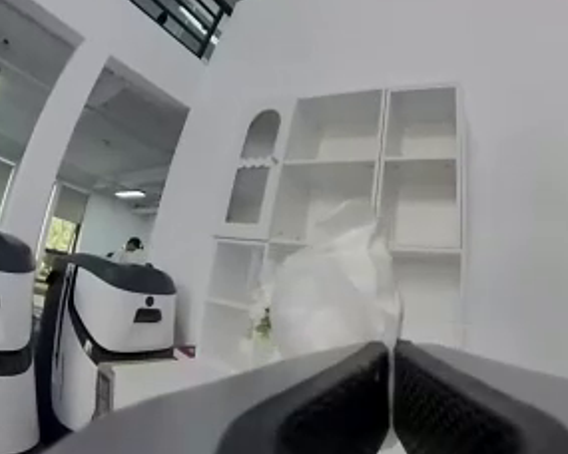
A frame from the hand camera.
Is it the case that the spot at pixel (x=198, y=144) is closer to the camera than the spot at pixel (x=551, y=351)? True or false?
false
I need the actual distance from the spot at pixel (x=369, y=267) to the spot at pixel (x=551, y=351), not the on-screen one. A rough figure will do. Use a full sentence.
In the real scene, the spot at pixel (x=369, y=267) and the spot at pixel (x=551, y=351) are separated by 1.1 m, point to point.
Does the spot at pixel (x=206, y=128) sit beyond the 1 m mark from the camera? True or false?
true
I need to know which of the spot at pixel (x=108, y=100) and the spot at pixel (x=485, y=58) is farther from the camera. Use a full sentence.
Between the spot at pixel (x=485, y=58) and the spot at pixel (x=108, y=100), the one that lies farther from the camera is the spot at pixel (x=108, y=100).
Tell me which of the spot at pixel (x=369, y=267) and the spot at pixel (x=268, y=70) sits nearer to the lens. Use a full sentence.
Of the spot at pixel (x=369, y=267) and the spot at pixel (x=268, y=70), nearest the camera position is the spot at pixel (x=369, y=267).
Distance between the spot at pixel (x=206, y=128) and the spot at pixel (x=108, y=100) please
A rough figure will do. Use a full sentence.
A straight line from the spot at pixel (x=206, y=128) to the spot at pixel (x=108, y=100) would be 1.3 m long.
